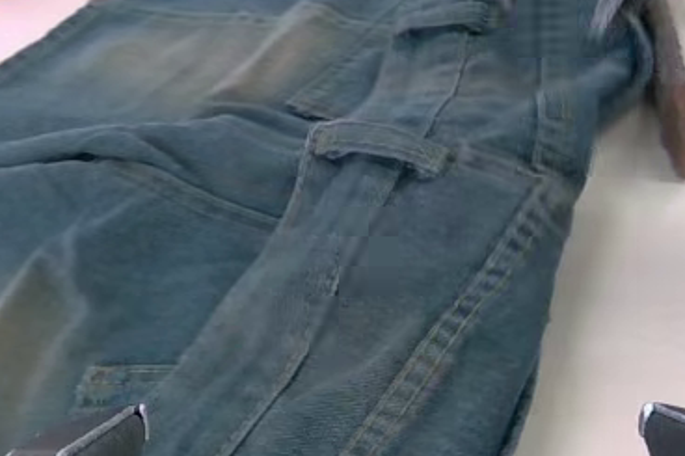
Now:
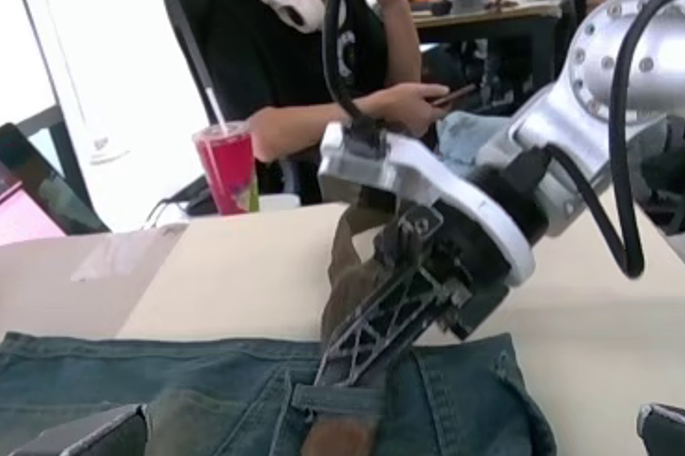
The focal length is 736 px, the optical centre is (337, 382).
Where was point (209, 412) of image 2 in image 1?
[335, 24]
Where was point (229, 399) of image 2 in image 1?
[356, 15]
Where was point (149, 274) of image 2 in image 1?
out of view
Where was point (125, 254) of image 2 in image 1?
out of view
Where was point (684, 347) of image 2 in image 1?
out of view
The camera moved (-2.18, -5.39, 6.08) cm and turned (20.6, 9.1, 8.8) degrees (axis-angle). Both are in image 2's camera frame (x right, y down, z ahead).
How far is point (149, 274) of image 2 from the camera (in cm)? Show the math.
In image 1: out of view, so can't triangulate
Depth ~ 61.4 cm
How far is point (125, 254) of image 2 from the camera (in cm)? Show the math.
In image 1: out of view, so can't triangulate
Depth ~ 66.6 cm
